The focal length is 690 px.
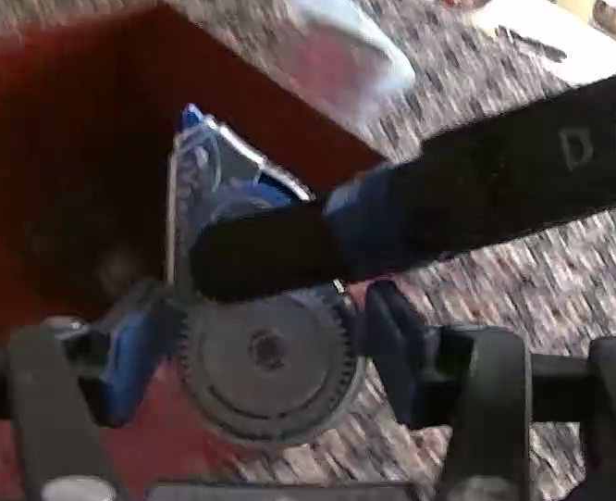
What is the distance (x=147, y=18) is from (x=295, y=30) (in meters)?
0.124

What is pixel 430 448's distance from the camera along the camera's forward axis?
0.328 metres

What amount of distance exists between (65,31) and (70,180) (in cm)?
9.6

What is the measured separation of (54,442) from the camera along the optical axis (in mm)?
71

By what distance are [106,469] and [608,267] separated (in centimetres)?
43.7

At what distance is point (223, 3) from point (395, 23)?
6.63 inches

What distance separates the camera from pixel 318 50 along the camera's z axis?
1.441ft

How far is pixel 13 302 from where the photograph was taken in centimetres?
33.8

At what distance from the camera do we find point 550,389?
95 mm

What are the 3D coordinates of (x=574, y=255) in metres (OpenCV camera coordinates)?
(0.182, 0.008, 0.447)

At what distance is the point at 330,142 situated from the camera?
28.7 centimetres

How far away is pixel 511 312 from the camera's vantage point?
0.404 m

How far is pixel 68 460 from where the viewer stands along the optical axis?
0.224 feet

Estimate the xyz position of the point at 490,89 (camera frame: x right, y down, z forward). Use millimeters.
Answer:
(162, -138, 581)

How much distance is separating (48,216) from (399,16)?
0.428m

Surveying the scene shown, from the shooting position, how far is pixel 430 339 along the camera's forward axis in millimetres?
113

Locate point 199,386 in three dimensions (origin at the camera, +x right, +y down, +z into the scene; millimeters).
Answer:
(-23, 30, 145)

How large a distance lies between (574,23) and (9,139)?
2.984ft
